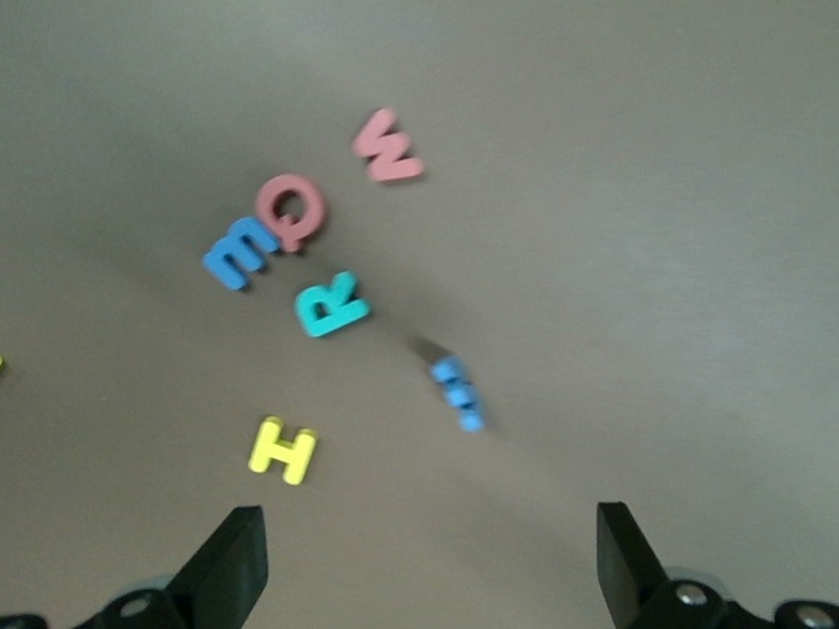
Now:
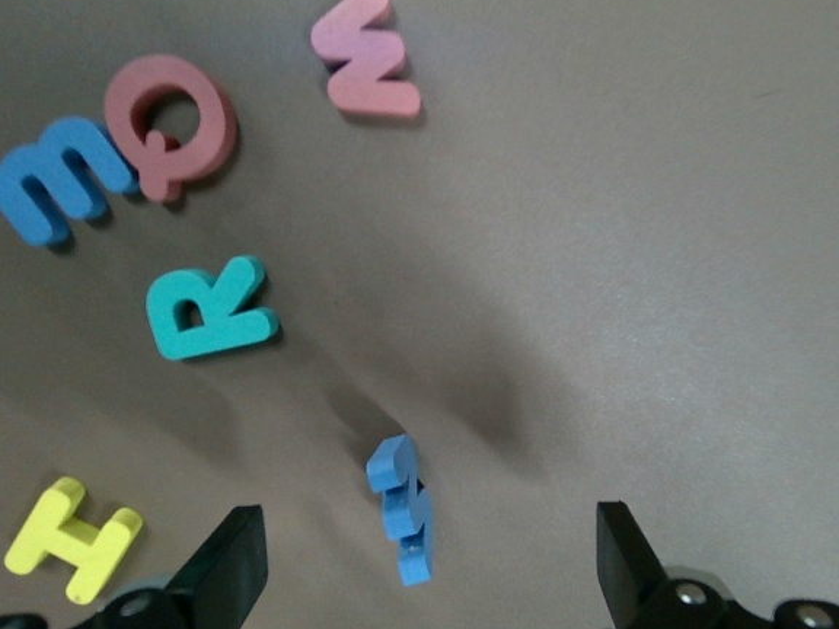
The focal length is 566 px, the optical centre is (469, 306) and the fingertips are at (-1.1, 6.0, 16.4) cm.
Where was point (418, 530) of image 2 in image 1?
[470, 402]
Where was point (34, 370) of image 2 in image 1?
[243, 358]
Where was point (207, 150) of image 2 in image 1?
[313, 218]
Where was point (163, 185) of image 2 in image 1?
[294, 243]
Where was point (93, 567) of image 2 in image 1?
[296, 462]
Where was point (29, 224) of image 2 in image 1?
[229, 279]
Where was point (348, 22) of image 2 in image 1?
[375, 133]
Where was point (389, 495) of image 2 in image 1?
[448, 383]
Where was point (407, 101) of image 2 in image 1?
[413, 168]
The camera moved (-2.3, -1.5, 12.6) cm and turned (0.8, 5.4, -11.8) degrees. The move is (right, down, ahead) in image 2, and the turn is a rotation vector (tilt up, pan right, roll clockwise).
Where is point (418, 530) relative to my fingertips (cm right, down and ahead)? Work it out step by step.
Same point in image 1: (470, 402)
Lens distortion: small
Corrected for the turn = (470, 402) rotated by (-0.8, -5.4, 11.8) degrees = (396, 403)
Shift in y = 403 - 530 = -127 px
Pixels from centre = 403 - 306 = 97 px
Depth = (focal length * move down - pixels from centre * move ahead) / shift = (566 * (-1.5) - 97 * 12.6) / (-127) = (-849 - 1222.2) / (-127) = -2071.2 / (-127) = 16.3 cm
Right of the camera = (x - centre x) * depth / focal length = (418 - 469) * 16.3 / 566 = -1.5 cm
Down from the camera = (y - centre y) * depth / focal length = (530 - 306) * 16.3 / 566 = 6.5 cm
From the fingertips = (right, down, depth) - fingertips = (-1.5, 6.5, 16.3) - (-1.1, 6.0, 16.4) = (-0.4, 0.5, -0.1) cm
Between the fingers? yes
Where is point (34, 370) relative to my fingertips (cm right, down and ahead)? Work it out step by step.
Same point in image 1: (243, 358)
Lens distortion: small
Corrected for the turn = (243, 358) rotated by (-0.8, -5.4, 11.8) degrees = (172, 313)
Shift in x = 172 - 34 = 138 px
Pixels from centre = 172 - 469 = -297 px
Depth = (focal length * move right - pixels from centre * move ahead) / shift = (566 * (-2.3) - (-297) * 12.6) / 138 = (-1301.8 - (-3742.2)) / 138 = 2440.4 / 138 = 17.7 cm
Right of the camera ~ -13.8 cm
Down from the camera ~ 2.0 cm
From the fingertips = (right, down, depth) - fingertips = (-13.8, 2.0, 17.7) - (-1.1, 6.0, 16.4) = (-12.7, -4.0, 1.3) cm
Between the fingers? no
